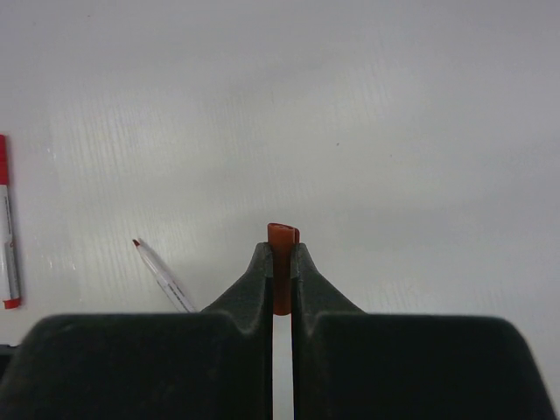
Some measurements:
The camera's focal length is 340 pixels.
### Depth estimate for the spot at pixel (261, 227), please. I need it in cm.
about 26.6cm

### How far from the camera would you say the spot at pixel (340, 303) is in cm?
about 8.4cm

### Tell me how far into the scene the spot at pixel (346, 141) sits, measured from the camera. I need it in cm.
about 26.1cm

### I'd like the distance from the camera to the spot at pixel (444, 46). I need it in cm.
about 25.7cm

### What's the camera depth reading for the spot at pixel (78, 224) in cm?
about 27.5cm

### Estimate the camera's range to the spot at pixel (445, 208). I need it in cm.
about 25.6cm

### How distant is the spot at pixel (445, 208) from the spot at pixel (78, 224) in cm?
about 28.9cm

